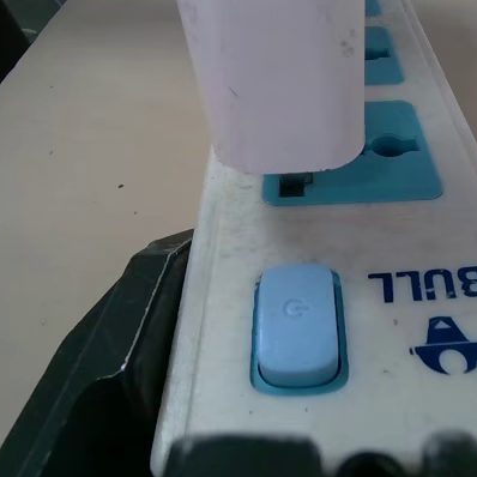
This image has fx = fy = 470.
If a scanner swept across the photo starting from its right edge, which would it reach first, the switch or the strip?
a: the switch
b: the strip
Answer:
b
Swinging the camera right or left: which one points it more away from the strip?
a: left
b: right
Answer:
a
